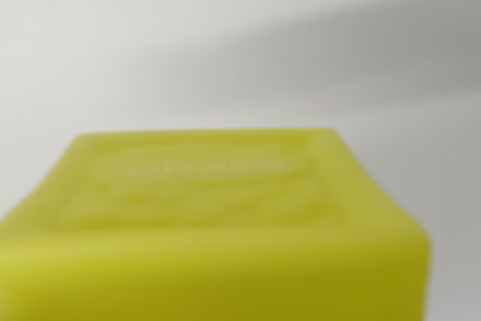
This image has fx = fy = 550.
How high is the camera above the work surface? Roughly 33.9 centimeters.
